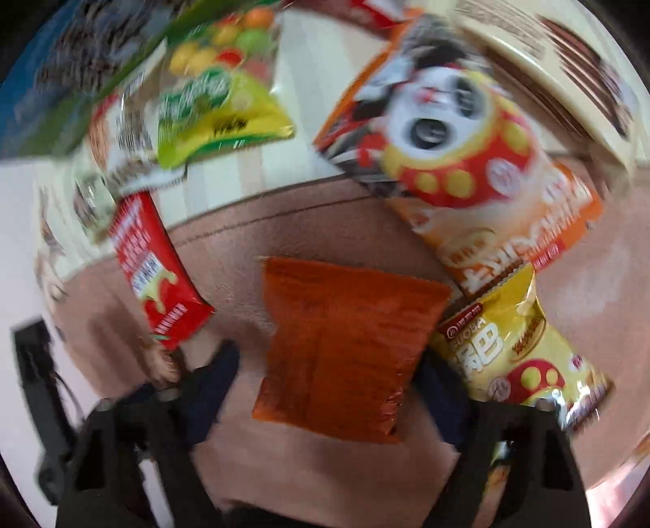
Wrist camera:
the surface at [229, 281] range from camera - 11.1cm.
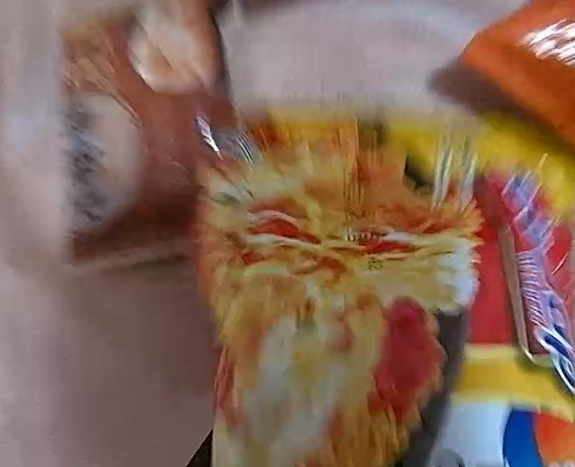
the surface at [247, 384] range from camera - 8.6cm.
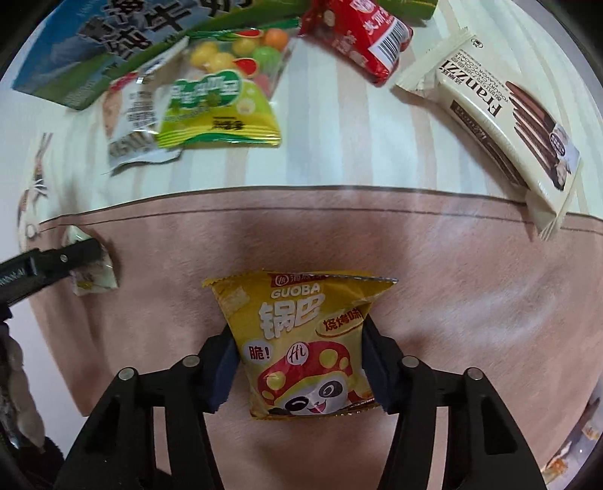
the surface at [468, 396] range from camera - 5.1cm.
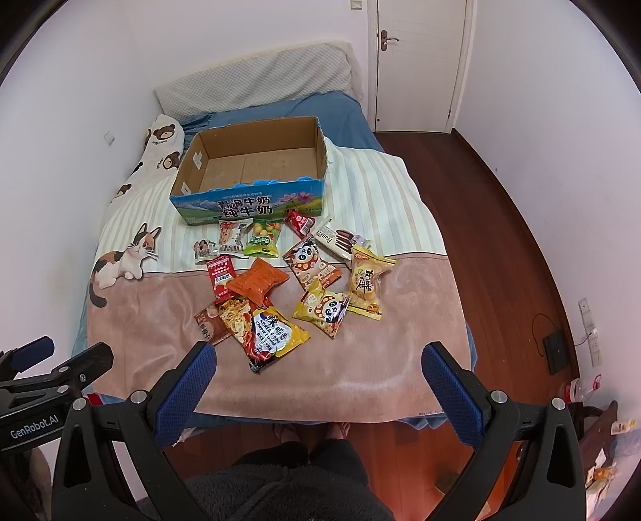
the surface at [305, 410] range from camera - 37.2cm.
